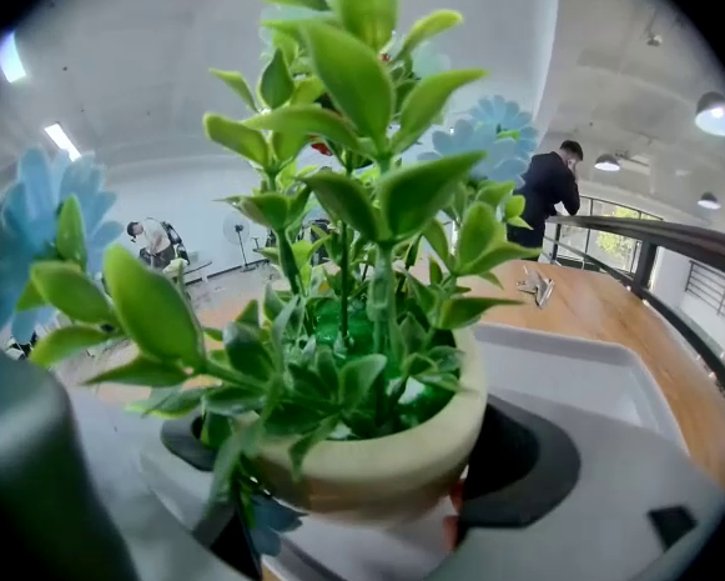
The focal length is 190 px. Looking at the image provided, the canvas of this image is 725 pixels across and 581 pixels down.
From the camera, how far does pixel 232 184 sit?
13.026 feet

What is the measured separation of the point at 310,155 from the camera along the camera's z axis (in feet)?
11.70

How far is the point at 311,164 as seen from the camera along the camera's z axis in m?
3.65

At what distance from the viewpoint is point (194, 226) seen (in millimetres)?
3482

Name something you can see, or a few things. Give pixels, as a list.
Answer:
- pot (386,461)

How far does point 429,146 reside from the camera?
2258 mm

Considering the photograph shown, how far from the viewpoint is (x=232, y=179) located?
393.6cm
